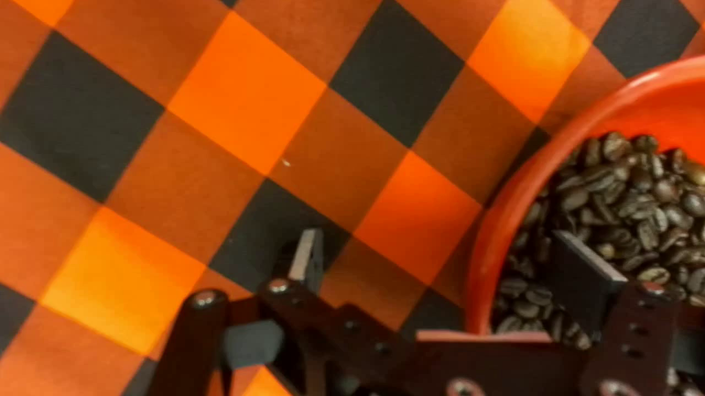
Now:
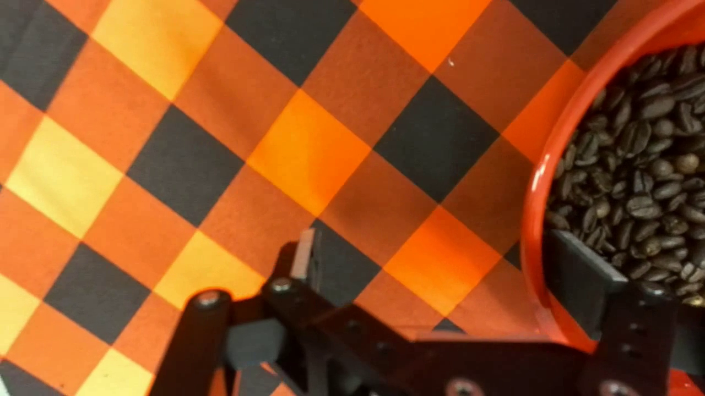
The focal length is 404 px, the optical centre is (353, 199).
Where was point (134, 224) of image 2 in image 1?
out of view
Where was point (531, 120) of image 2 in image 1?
[382, 216]
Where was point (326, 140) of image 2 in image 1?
[145, 263]
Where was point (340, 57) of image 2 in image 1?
[150, 166]
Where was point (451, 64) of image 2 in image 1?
[287, 164]
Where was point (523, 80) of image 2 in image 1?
[368, 176]
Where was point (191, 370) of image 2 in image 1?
on the gripper
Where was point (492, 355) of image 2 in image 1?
on the gripper
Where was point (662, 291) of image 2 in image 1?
on the gripper
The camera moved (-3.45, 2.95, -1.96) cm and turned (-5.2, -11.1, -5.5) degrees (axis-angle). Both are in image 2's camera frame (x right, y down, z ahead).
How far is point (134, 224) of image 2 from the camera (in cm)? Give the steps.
In image 1: out of view, so can't triangulate
Estimated depth ≈ 18.9 cm
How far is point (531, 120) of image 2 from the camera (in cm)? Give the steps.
In image 1: (382, 216)
Lens distortion: small
Corrected for the turn = (382, 216) rotated by (5.2, 11.1, 5.5) degrees = (463, 186)
Parallax in x = 463 − 531 = -68 px
Pixels from centre = 463 − 353 = 110 px
Depth = (focal length × move right − pixels from centre × move ahead) / parallax = (404 × (-3.45) − 110 × (-1.96)) / (-68) = (-1393.8 − (-215.6)) / (-68) = -1178.2 / (-68) = 17.3 cm
